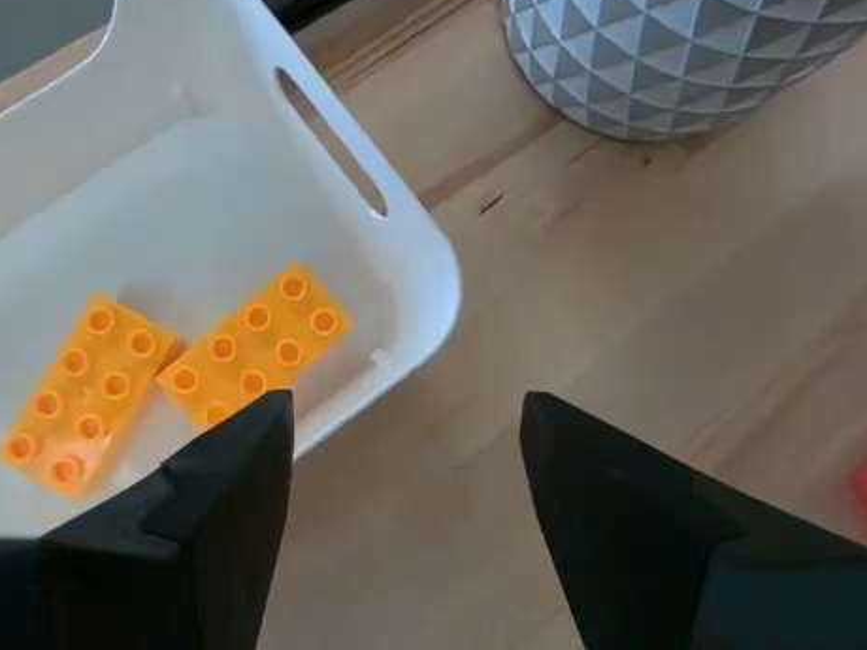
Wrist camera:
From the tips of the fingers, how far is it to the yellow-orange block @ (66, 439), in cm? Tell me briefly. The separation between the fingertips and the yellow-orange block @ (66, 439) measures 14.4 centimeters.
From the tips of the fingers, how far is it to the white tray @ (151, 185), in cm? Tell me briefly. The separation between the fingertips and the white tray @ (151, 185) measures 17.4 centimeters.
